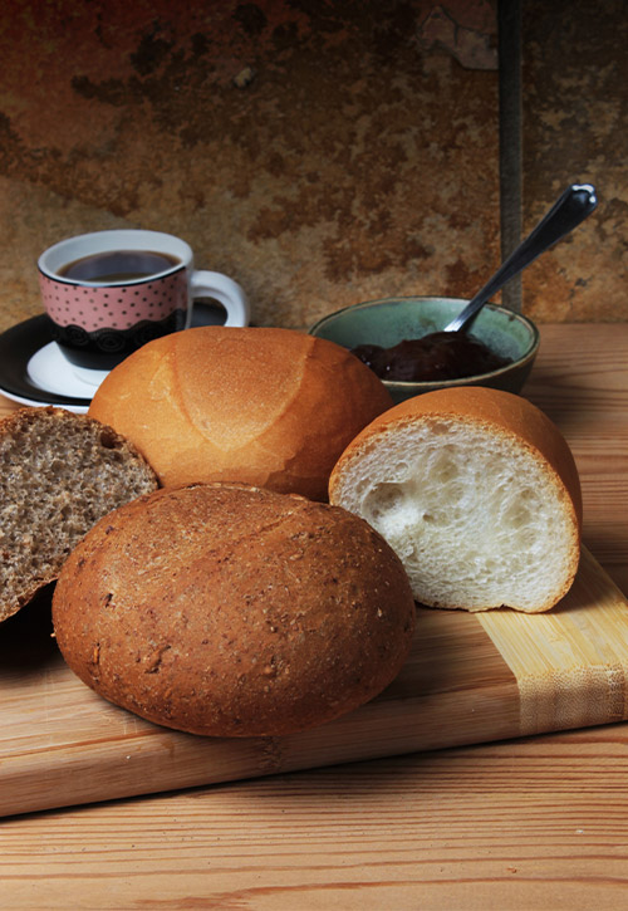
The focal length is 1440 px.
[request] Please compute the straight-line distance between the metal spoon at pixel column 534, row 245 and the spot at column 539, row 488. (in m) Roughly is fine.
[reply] 0.17 meters.
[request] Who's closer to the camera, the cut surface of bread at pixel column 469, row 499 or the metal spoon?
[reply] The cut surface of bread.
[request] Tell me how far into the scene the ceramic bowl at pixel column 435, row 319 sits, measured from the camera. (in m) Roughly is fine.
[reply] 0.66 meters.
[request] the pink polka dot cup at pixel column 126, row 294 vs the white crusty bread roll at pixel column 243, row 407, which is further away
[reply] The pink polka dot cup.
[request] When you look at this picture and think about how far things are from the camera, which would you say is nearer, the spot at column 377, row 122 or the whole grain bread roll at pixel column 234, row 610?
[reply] The whole grain bread roll at pixel column 234, row 610.
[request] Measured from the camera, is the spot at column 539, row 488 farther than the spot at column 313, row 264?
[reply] Nope.
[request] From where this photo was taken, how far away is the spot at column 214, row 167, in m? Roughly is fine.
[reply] 0.68 meters.
